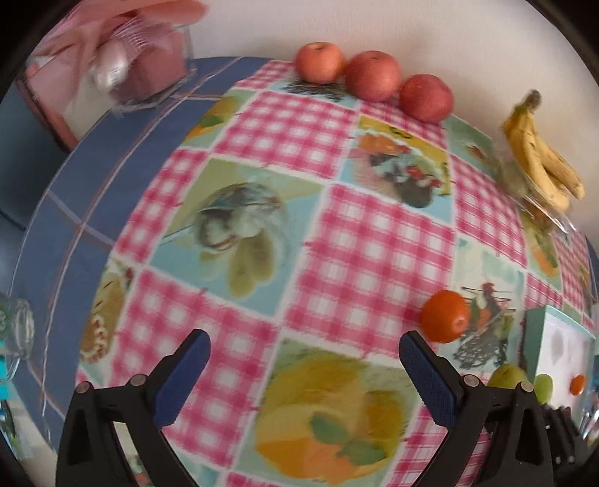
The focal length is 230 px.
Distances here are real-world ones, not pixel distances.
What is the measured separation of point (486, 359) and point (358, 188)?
199mm

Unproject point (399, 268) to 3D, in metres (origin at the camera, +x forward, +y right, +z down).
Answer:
(0.169, 0.075, 0.004)

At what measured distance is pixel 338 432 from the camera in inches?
5.08

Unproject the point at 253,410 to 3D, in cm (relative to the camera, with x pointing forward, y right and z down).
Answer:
(13.1, -3.4, 10.0)

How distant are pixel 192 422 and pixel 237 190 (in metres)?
0.188

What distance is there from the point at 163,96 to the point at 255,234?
11.74 inches

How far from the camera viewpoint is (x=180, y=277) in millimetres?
157

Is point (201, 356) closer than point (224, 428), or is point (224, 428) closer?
point (201, 356)

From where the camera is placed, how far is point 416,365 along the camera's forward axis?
0.283 feet

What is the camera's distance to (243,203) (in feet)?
0.586

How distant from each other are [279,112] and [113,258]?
22.7 cm

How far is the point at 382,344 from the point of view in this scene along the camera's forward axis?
15.1 cm

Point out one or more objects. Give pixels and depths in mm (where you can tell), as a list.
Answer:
- orange (446, 317): 131 mm
- held mango (505, 377)
- glass mug (15, 333)
- tray (534, 337)

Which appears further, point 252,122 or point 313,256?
point 252,122

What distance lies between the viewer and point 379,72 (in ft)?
0.643

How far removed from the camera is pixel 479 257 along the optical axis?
0.174 metres

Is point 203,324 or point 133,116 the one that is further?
point 133,116

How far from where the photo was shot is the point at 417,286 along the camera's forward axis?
6.51 inches
